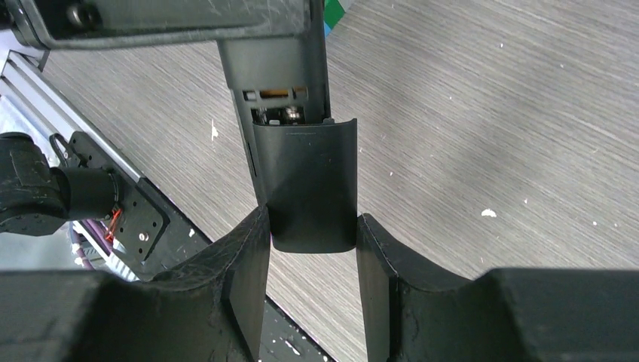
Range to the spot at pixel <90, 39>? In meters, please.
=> Approximately 0.100 m.
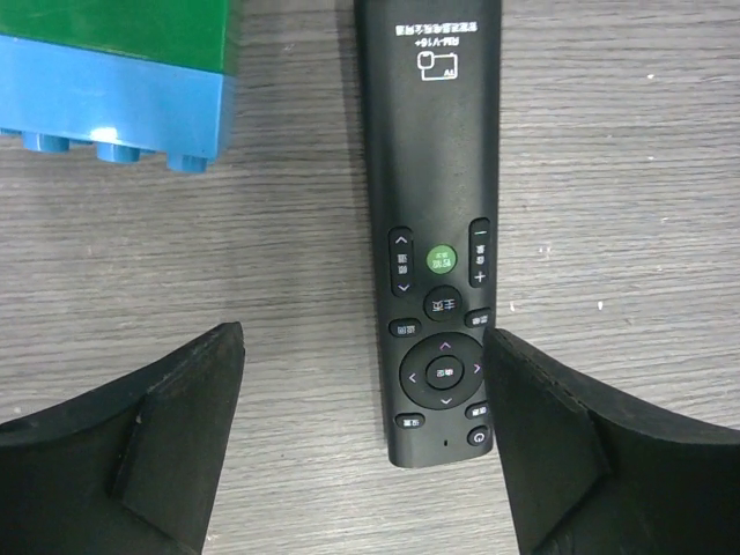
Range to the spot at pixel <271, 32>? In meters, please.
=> Approximately 0.137 m.
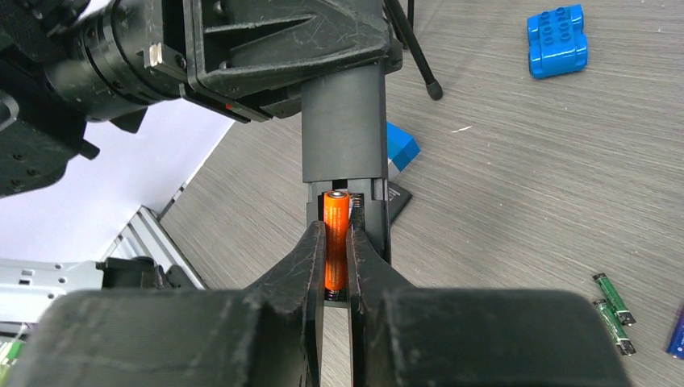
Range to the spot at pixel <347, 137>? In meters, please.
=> Approximately 0.147 m.
